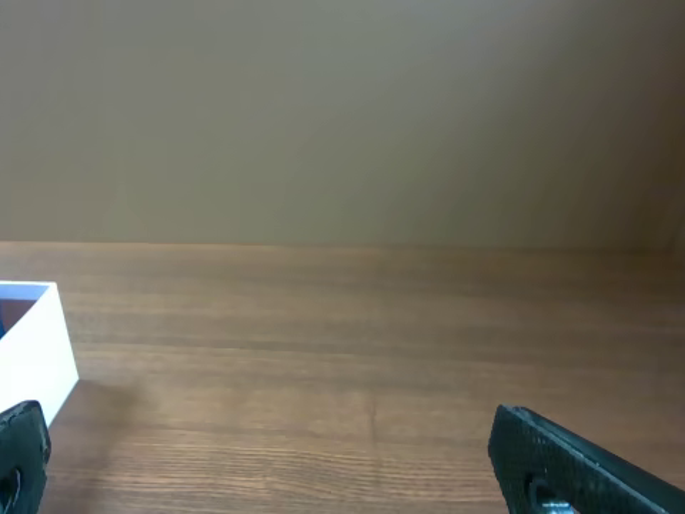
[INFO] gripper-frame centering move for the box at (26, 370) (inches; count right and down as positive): (-6.8, 5.0)
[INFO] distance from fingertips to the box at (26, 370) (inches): 10.9
